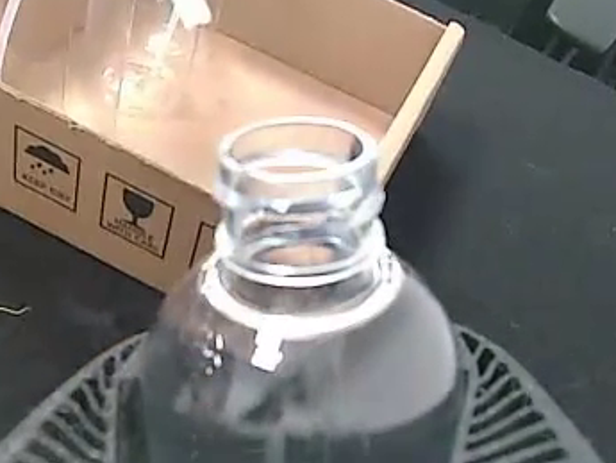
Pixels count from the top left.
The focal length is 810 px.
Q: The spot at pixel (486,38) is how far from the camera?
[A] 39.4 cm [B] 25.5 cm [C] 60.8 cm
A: [A] 39.4 cm
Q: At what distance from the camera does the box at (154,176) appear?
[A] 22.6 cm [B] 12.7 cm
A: [A] 22.6 cm
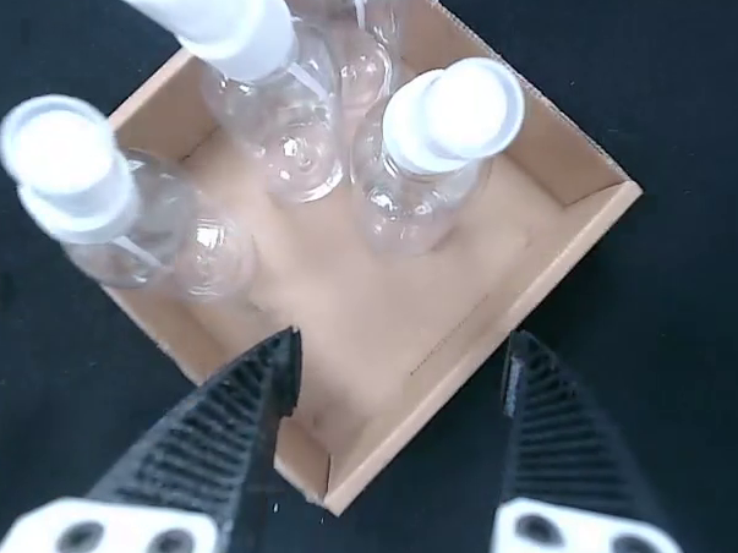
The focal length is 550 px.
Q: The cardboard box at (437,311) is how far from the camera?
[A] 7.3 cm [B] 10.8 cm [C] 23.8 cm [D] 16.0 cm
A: [C] 23.8 cm
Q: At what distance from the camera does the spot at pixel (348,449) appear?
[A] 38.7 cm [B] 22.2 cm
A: [B] 22.2 cm
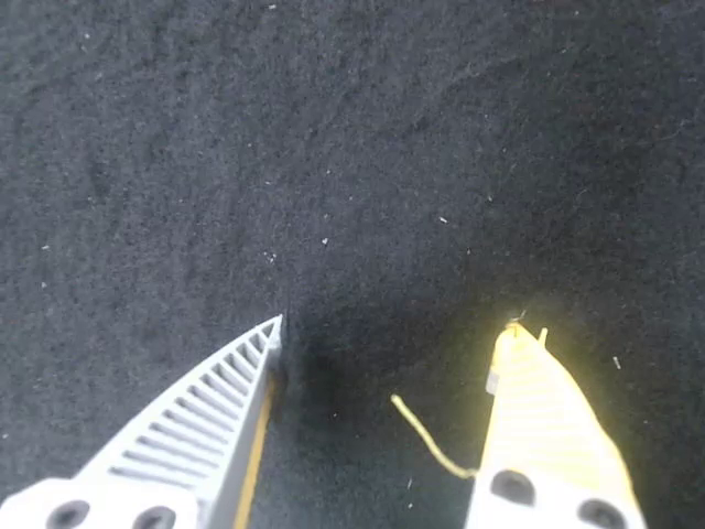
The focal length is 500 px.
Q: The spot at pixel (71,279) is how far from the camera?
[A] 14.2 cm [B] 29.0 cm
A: [A] 14.2 cm
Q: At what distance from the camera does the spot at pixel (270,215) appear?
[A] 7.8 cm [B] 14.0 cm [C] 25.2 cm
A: [B] 14.0 cm
